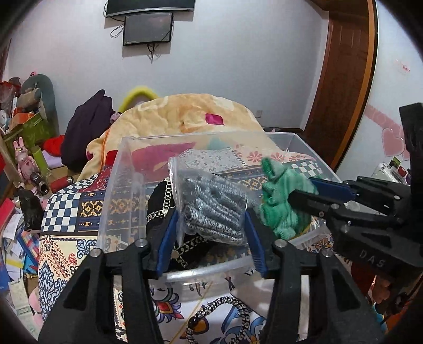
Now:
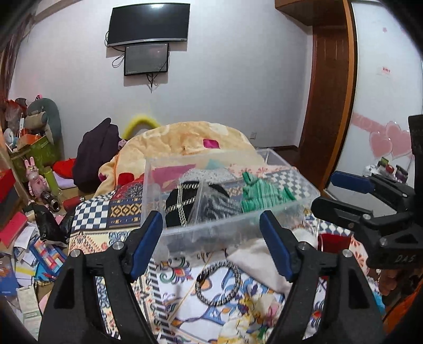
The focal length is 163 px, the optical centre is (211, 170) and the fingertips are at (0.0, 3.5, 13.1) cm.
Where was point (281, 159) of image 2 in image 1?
[307, 146]
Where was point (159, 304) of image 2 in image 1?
out of view
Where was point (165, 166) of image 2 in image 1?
[156, 144]
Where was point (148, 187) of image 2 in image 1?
[119, 179]
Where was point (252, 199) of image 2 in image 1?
[278, 204]
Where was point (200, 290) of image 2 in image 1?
[192, 336]
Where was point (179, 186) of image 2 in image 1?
[170, 176]
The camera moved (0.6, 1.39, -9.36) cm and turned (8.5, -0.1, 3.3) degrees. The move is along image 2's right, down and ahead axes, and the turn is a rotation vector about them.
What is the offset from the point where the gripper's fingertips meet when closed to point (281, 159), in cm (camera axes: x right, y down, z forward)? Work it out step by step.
Match in image 1: (307, 146)
Lens distortion: too large to triangulate
Depth by eye ≈ 30.3 cm
Right of the camera ≈ 13.7 cm
Down from the camera ≈ -2.2 cm
Offset = (right, down, depth) - fingertips = (13.7, -2.2, 30.3) - (0.0, 3.5, 13.1) = (13.7, -5.7, 17.2) cm
Between the fingers? no
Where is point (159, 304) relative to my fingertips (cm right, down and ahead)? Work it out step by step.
Match in image 1: out of view, so can't triangulate
Depth by eye ≈ 13.9 cm
Right of the camera ≈ -6.4 cm
Down from the camera ≈ 16.1 cm
Offset = (right, down, depth) - fingertips = (-6.4, 16.1, 13.9) - (0.0, 3.5, 13.1) = (-6.4, 12.6, 0.8) cm
Between the fingers? no
